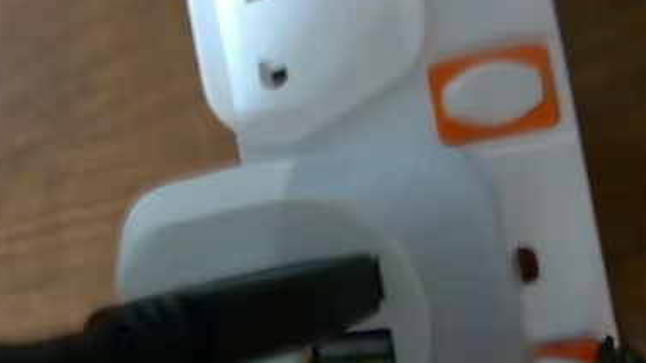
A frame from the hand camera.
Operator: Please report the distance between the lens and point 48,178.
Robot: about 18 centimeters
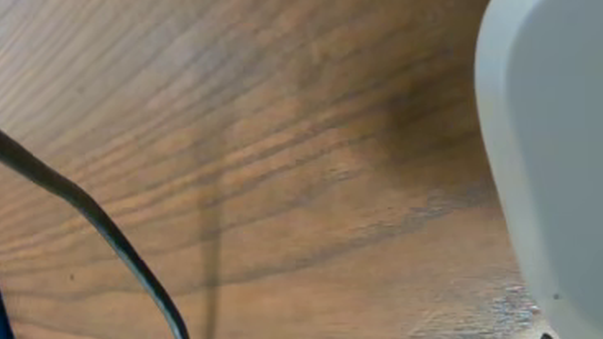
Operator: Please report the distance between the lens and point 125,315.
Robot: about 24 centimeters
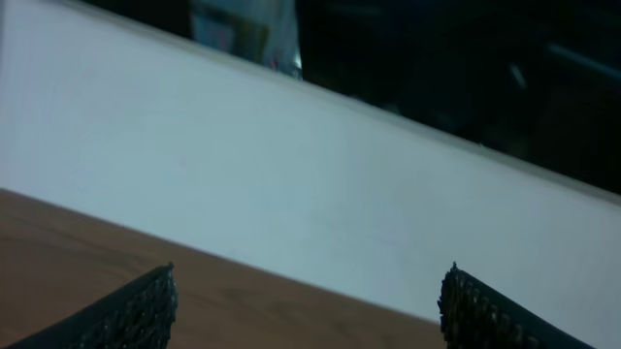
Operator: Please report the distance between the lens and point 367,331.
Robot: about 58 centimeters
